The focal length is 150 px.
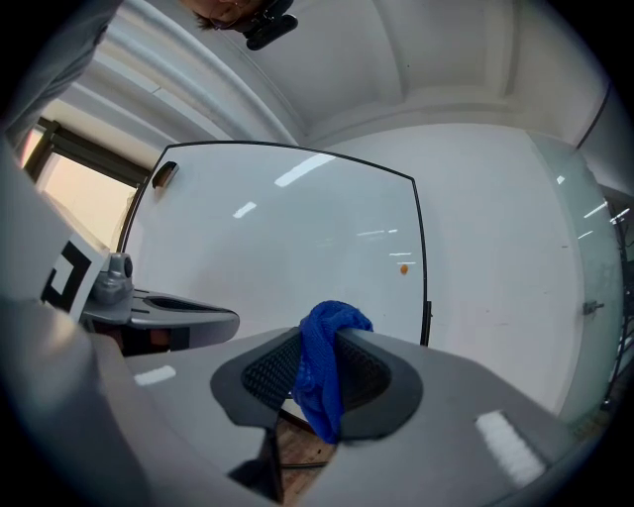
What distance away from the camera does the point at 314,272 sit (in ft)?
1.493

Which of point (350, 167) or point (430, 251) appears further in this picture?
point (430, 251)

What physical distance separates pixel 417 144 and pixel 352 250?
3.843 ft

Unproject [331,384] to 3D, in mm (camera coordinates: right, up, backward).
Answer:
(12, -98, -90)

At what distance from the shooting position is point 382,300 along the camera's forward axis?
0.476 m

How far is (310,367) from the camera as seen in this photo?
0.310 feet

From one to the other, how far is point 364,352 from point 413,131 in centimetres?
162.3

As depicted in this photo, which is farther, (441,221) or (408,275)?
(441,221)

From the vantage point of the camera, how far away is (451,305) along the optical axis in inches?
24.16

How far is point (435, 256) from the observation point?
712mm

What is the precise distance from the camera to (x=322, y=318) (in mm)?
101

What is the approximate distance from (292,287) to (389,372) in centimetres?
40.1

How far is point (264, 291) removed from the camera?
0.417 m

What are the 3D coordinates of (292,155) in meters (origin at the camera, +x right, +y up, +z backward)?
(-0.091, 0.384, -0.527)

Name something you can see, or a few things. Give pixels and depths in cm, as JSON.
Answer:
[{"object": "whiteboard", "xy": [278, 238], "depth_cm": 45.4}, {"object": "cloth", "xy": [325, 371], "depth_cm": 9.1}]

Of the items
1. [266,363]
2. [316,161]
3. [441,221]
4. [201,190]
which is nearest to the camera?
[266,363]

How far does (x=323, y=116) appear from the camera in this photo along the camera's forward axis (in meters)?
1.615

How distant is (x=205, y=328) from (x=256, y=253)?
1.128 ft
